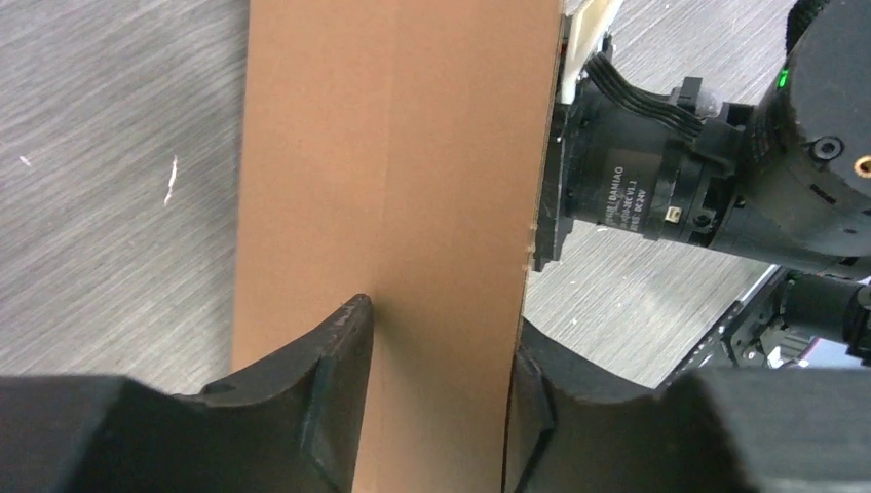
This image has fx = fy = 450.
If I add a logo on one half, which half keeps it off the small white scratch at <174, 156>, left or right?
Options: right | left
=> right
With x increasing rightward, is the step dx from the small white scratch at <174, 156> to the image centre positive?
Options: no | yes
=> yes
